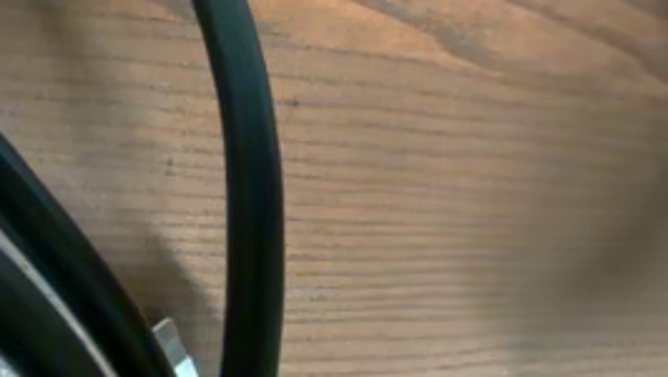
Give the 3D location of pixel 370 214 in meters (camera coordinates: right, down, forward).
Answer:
(0.009, 0.007, 0.242)

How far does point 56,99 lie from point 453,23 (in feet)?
0.392

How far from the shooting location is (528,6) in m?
0.260

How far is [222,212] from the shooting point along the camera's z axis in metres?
0.215

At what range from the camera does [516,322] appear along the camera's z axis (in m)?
0.285

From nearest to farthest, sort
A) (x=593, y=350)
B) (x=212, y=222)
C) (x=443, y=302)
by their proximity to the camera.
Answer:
(x=212, y=222)
(x=443, y=302)
(x=593, y=350)

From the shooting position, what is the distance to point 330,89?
8.89 inches

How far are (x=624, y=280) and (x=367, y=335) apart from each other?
0.362ft

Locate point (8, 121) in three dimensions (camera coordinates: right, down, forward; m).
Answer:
(-0.075, -0.015, 0.178)

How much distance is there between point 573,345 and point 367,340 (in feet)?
0.292

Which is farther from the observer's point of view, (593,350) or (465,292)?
(593,350)

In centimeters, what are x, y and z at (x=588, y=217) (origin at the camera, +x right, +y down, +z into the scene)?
(8.4, 0.9, 29.4)

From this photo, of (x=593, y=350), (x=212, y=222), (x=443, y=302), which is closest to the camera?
(x=212, y=222)

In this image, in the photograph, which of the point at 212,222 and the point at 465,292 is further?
the point at 465,292

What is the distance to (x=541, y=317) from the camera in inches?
11.47

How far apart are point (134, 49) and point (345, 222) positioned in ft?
0.265

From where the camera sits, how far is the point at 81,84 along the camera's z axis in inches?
7.33

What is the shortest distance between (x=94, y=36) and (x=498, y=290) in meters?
0.157

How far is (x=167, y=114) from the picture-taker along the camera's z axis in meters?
0.200

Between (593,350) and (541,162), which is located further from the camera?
(593,350)

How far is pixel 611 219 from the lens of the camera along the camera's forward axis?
301 mm

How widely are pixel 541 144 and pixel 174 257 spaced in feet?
0.423

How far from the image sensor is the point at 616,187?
29.9 cm
